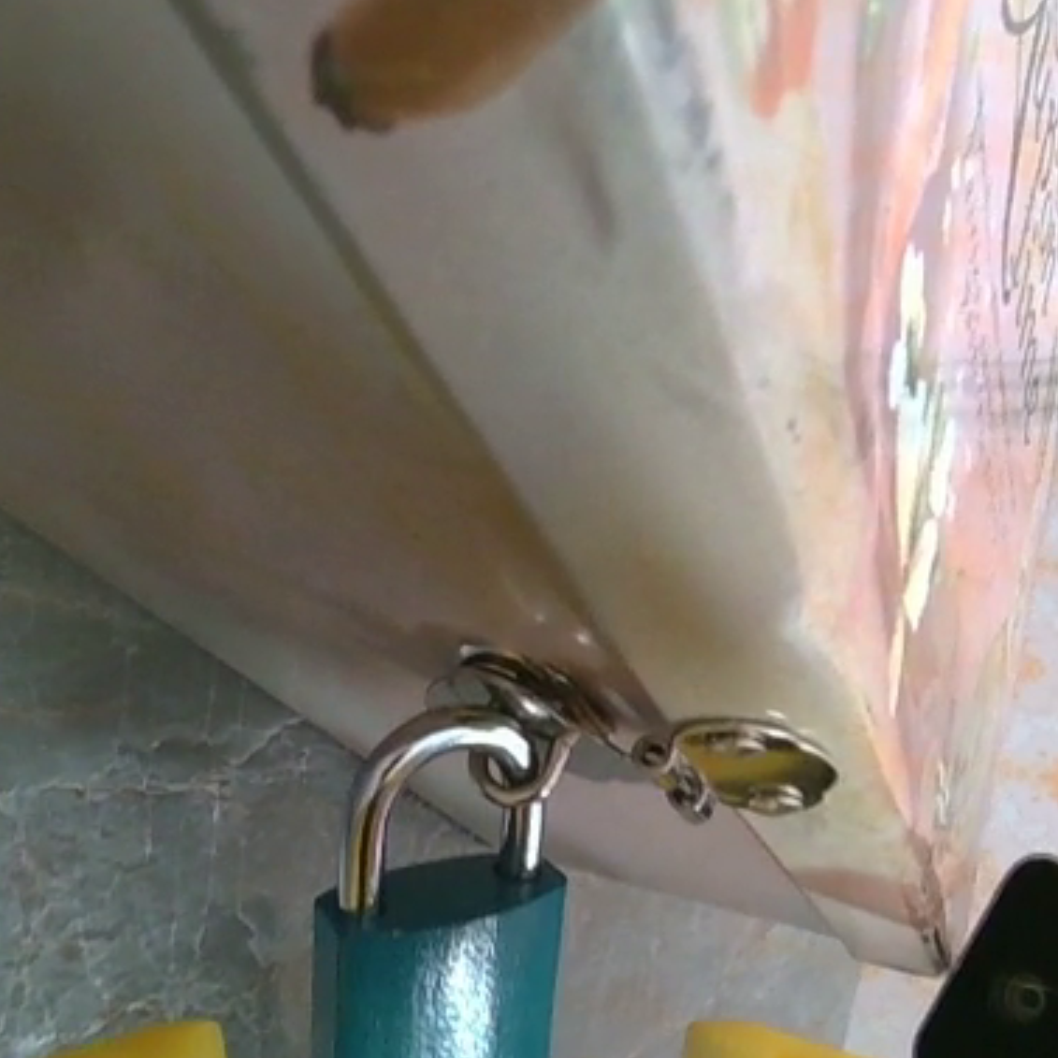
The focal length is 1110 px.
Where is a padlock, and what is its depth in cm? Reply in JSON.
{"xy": [436, 955], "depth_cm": 10.4}
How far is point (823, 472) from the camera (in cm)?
6.8
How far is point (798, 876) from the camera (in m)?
0.14
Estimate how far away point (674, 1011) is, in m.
0.34
